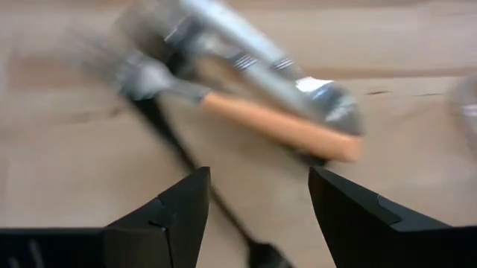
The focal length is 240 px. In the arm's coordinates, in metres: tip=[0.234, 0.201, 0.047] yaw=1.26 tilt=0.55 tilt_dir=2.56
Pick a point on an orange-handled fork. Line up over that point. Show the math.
Orange-handled fork: pixel (253, 122)
Going straight down, the gripper lands at: (241, 178)
Offset right in the image ≈ 0.006 m
Offset up in the image ≈ 0.037 m
Image right, in the arm's axes = (cos(yaw), sin(yaw)) = (cos(1.26), sin(1.26)) = (0.306, 0.952)
Image up, in the arm's axes = (-sin(yaw), cos(yaw)) = (-0.952, 0.306)
Move = offset right × image right + offset up × image up = 0.006 × (0.306, 0.952) + 0.037 × (-0.952, 0.306) = (-0.033, 0.017) m
New position = tip + move = (0.234, 0.201) + (-0.033, 0.017) = (0.201, 0.218) m
Length of the move = √((-0.033)² + 0.017²) = 0.037 m
Lined up to begin with (within 0.02 m)? 0.037 ≥ 0.02, so no
